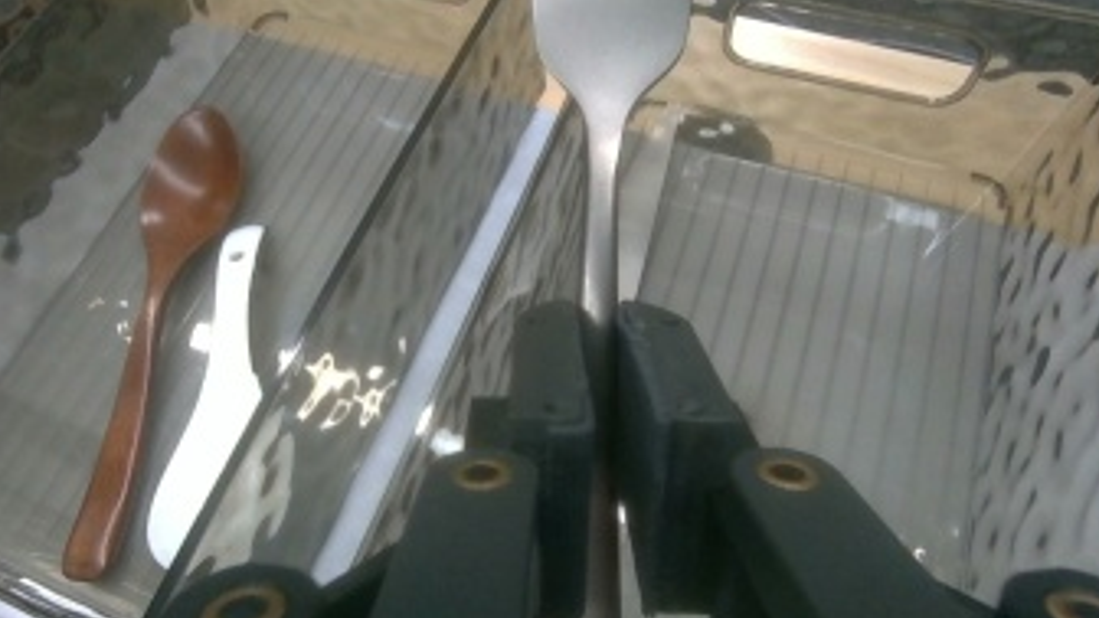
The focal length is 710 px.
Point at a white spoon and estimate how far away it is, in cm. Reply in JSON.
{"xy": [214, 394], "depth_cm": 24.2}
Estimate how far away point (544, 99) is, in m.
0.303
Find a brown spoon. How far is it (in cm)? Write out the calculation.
Pixel: (158, 295)
Edge pixels: (63, 571), (217, 112)
Size in the image = sqrt((217 - 63)^2 + (571 - 112)^2) = 484 px
Real size: about 17.5 cm
Distance = focal length * real size / size in the image = 710 * 17.5 / 484 = 25.7 cm
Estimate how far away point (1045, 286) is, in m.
0.216
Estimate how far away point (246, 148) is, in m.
0.305
